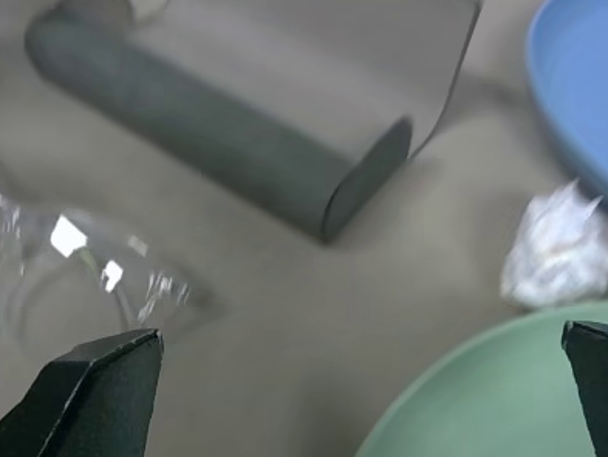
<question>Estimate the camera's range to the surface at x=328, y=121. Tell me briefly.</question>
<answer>Roughly 0.255 m from the viewpoint.</answer>
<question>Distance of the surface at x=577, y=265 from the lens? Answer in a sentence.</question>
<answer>It's roughly 0.186 m from the lens.</answer>
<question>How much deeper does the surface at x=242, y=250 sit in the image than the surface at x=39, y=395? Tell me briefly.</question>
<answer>Roughly 0.146 m.</answer>
